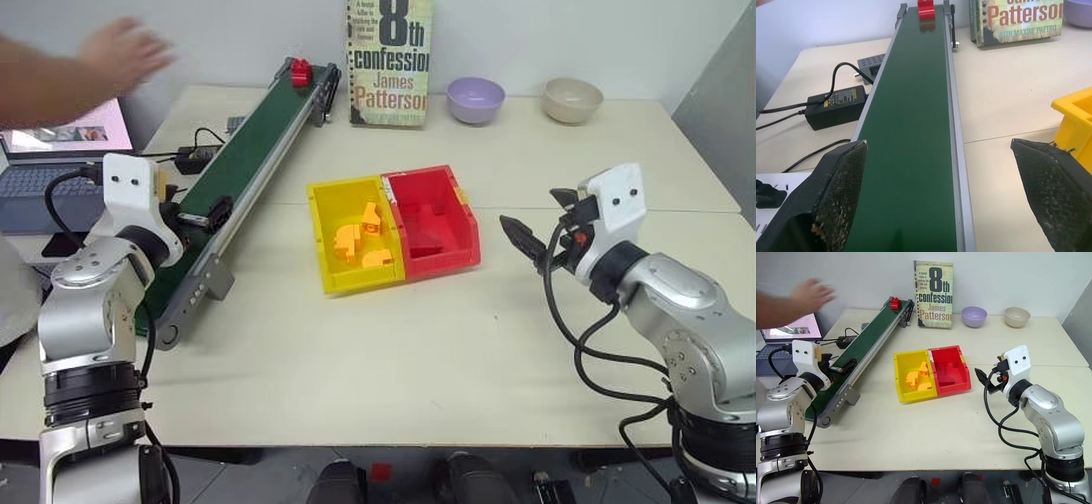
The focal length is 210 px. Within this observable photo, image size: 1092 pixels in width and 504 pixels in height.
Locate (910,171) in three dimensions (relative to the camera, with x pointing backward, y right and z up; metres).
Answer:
(-0.165, -0.010, -0.035)

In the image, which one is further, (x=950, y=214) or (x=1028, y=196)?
(x=950, y=214)

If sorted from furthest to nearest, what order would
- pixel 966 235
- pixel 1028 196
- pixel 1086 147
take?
pixel 1086 147
pixel 966 235
pixel 1028 196

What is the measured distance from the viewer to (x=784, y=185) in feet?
0.69

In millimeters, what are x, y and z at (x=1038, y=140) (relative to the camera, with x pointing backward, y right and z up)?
(-262, 142, -18)

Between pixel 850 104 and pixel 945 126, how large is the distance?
0.17 m

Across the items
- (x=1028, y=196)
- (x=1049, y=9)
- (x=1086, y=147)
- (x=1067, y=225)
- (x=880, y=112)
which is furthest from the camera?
(x=1049, y=9)

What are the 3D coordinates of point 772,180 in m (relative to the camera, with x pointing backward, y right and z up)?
(-0.217, -0.157, -0.057)

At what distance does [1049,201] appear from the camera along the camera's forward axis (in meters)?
0.07

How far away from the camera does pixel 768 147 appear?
307 mm

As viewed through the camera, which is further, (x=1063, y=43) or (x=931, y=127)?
(x=1063, y=43)

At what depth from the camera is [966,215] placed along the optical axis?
0.14m

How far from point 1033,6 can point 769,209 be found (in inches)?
21.17

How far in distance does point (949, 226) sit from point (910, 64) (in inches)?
8.79

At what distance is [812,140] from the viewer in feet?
1.01

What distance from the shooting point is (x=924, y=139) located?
0.616 feet

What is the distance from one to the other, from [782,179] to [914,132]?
0.487 feet

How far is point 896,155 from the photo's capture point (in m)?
0.18

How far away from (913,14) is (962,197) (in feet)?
1.42

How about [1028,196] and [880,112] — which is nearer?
[1028,196]

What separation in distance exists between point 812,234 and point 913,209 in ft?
0.30

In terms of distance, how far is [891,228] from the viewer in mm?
133

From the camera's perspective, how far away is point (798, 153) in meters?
0.29
